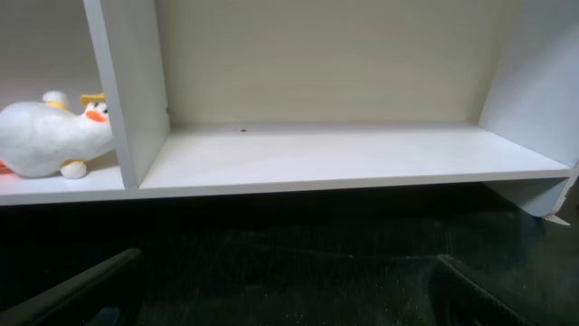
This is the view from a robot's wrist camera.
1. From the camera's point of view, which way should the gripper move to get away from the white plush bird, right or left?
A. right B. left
A. right
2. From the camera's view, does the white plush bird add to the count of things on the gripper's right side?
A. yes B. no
B. no
